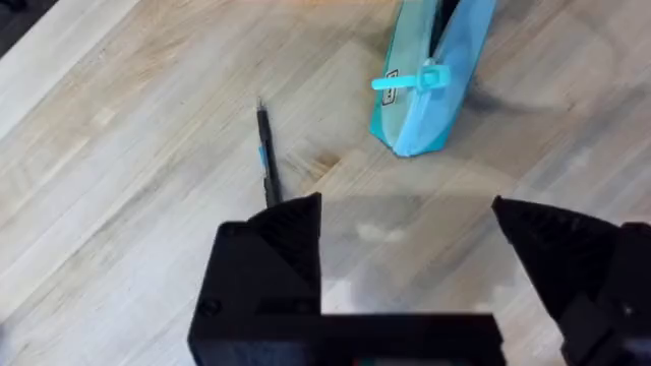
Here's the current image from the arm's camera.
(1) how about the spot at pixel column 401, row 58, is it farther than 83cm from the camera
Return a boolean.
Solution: False
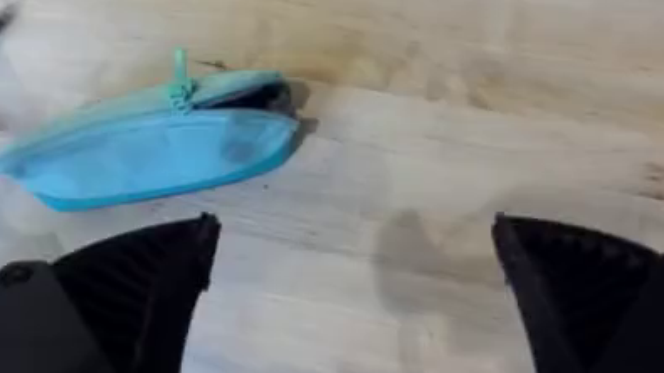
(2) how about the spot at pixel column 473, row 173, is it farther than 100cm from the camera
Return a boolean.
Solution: False
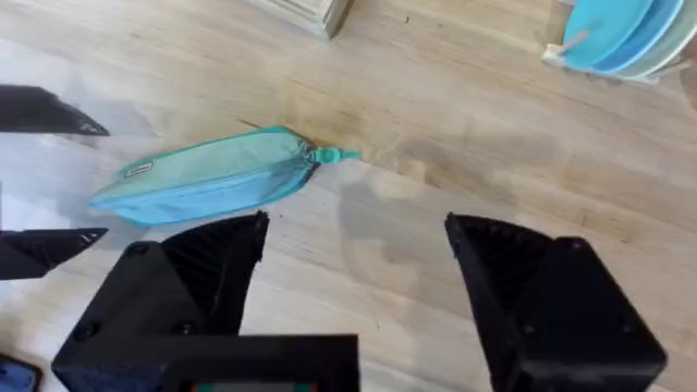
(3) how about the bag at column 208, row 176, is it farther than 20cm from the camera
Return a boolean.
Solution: True
